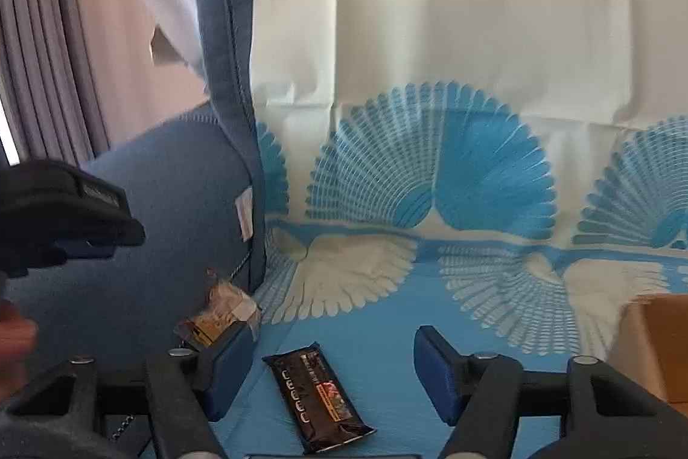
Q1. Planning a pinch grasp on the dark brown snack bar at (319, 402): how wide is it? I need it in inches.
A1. 1.8 in

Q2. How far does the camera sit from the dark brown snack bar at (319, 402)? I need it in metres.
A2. 0.333 m

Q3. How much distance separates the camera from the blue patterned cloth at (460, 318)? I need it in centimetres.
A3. 42.2 cm

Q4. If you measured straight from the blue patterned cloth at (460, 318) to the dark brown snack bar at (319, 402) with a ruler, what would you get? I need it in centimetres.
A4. 16.8 cm

